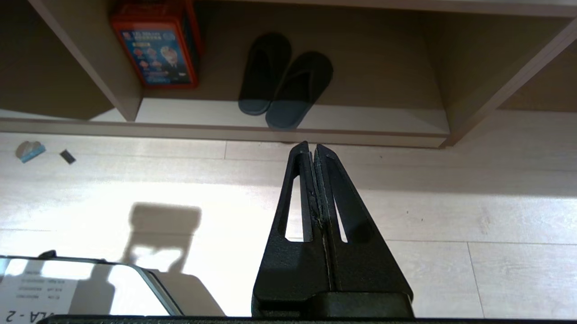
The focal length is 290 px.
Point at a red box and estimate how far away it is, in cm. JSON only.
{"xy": [155, 26], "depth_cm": 59.4}
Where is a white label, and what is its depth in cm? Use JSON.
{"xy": [37, 294], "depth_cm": 38.9}
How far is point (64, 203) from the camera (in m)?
0.694
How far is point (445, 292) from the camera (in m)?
0.652
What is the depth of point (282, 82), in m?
0.773
